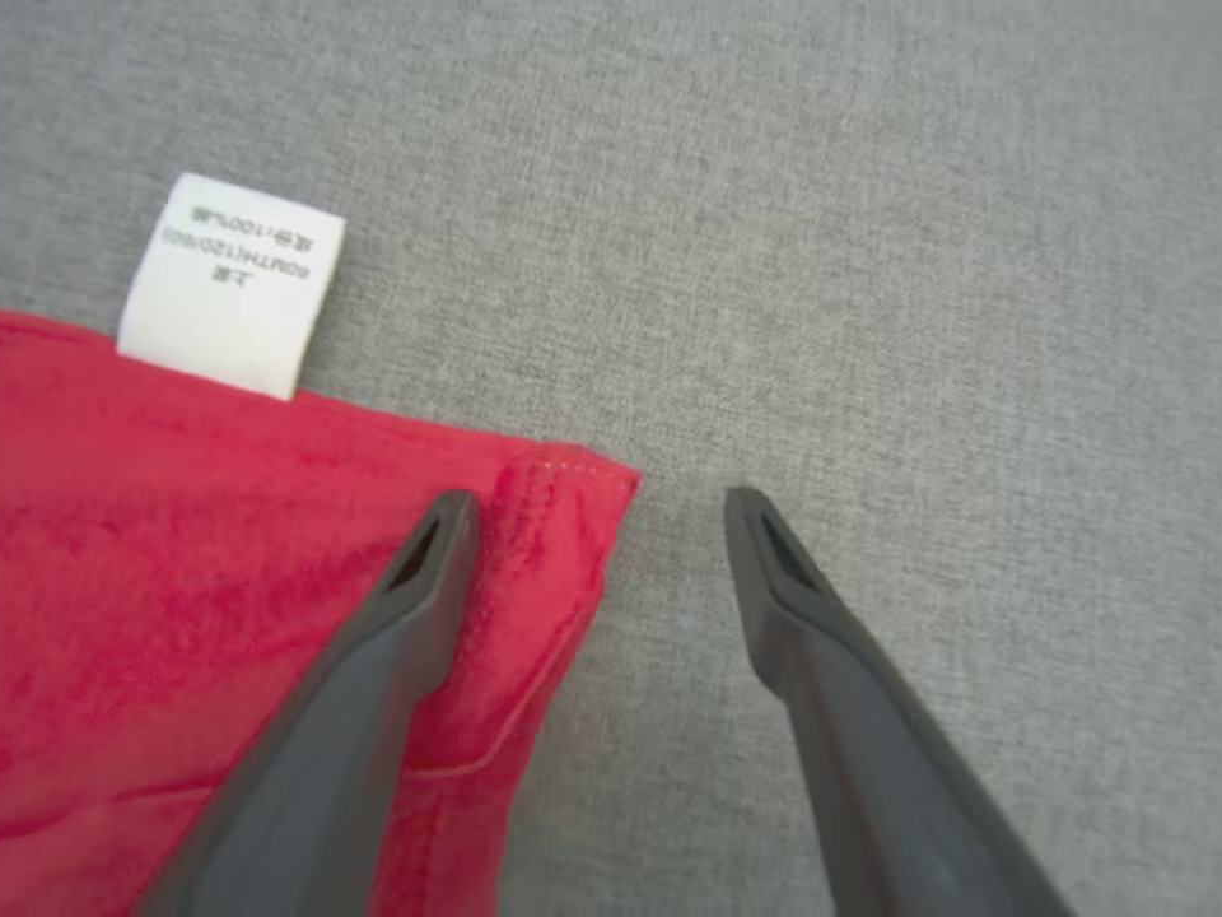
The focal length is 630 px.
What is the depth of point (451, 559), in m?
0.085
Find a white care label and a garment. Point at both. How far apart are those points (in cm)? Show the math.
White care label: pixel (238, 263), depth ≈ 10.3 cm
Garment: pixel (80, 536), depth ≈ 8.6 cm
Difference across the image ≈ 4.6 cm
Depth difference = 10.3 - 8.6 = 1.7 cm
Straight-line distance = √(difference across the image² + depth difference²) = √(4.6² + 1.7²) = 4.9 cm
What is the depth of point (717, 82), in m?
0.137
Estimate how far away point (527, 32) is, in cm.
13.1
